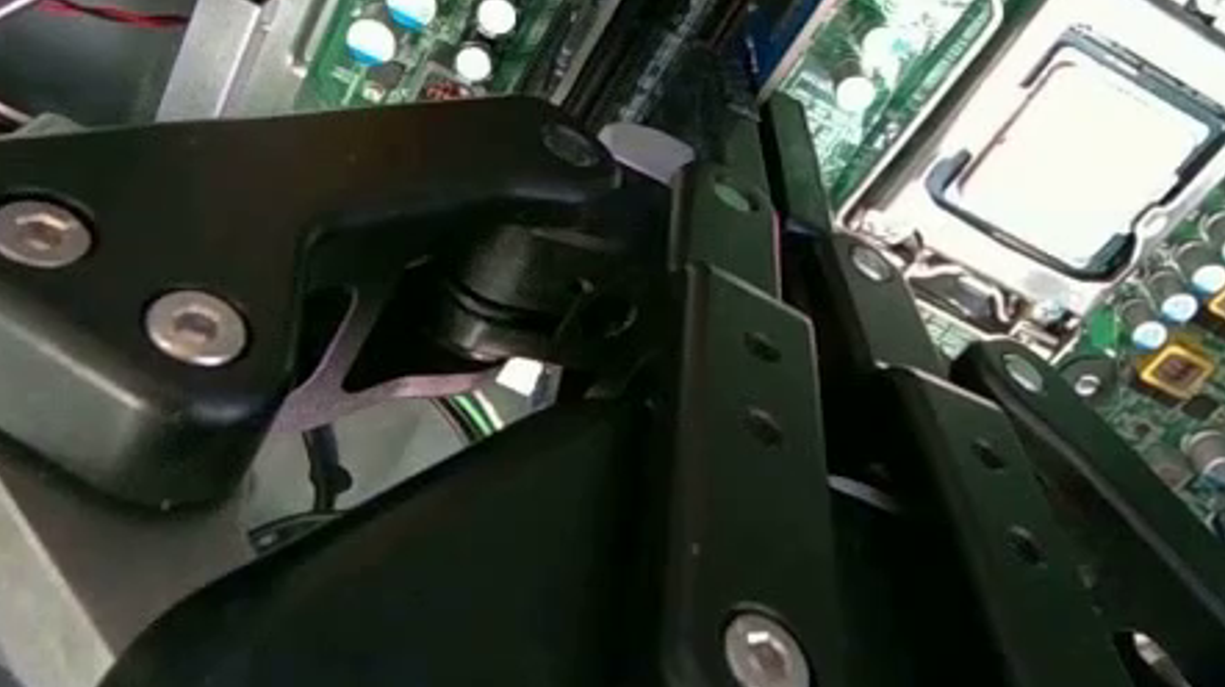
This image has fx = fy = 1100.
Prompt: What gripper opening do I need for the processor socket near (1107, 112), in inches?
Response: 2.2 inches

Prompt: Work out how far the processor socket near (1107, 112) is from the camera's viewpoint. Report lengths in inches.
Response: 6.9 inches

